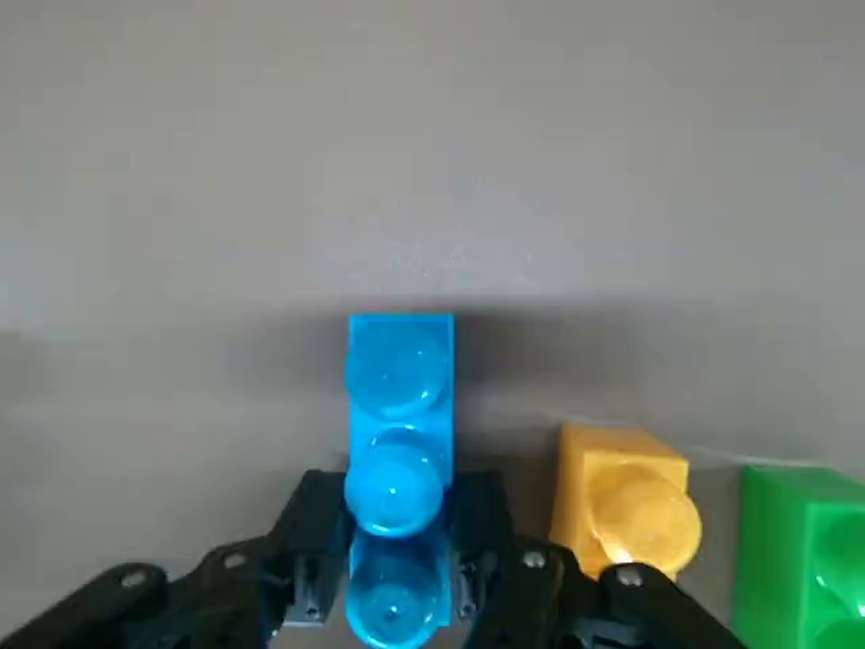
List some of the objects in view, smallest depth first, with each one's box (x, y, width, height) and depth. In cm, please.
1. yellow toy brick: [550, 425, 151, 154]; 14.2 cm
2. green toy brick: [733, 466, 132, 183]; 15.5 cm

